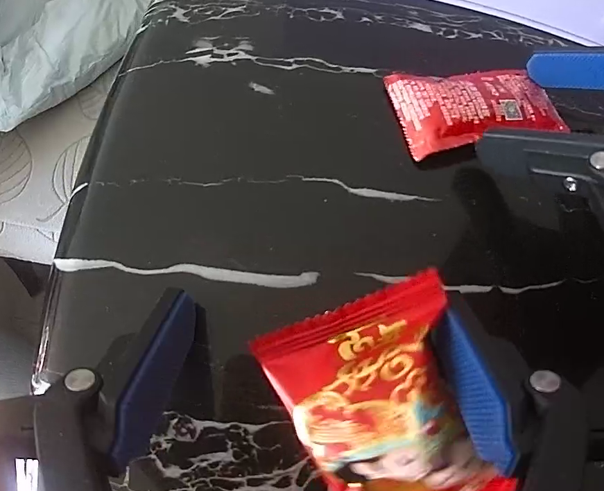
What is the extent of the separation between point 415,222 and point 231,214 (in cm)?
6.2

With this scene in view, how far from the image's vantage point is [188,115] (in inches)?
6.05

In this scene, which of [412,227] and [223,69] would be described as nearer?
[412,227]

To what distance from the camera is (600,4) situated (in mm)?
148

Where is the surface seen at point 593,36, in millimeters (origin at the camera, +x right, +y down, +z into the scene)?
(157, -105, 168)

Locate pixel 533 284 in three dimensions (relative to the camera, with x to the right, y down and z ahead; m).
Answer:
(0.080, 0.016, 0.133)

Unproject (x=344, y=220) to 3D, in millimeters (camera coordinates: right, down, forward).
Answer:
(14, -8, 140)

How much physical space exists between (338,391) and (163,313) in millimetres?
50

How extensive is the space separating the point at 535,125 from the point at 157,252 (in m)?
0.151

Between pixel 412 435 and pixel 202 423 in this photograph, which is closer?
pixel 412 435

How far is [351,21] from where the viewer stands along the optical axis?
17.2cm

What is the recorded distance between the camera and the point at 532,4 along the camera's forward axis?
0.164m

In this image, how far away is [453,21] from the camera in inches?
6.88

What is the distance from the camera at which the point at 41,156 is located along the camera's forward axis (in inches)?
18.15

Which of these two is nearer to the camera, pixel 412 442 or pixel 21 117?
pixel 412 442

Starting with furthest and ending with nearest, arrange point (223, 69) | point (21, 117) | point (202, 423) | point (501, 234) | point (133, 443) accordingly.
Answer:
1. point (21, 117)
2. point (223, 69)
3. point (501, 234)
4. point (202, 423)
5. point (133, 443)

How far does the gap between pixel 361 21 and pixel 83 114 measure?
447mm

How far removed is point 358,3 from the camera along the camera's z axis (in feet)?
0.581

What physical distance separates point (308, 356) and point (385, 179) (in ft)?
0.224

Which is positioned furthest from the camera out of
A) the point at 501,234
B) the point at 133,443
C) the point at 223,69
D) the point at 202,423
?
the point at 223,69

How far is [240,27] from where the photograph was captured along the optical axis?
17.0cm

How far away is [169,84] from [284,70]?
0.048m

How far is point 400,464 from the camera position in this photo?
0.315 feet
